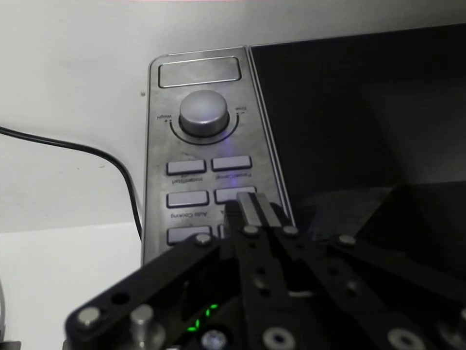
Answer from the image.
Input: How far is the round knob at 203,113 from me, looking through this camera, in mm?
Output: 206 millimetres.
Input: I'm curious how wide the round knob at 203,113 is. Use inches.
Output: 1.2 inches.
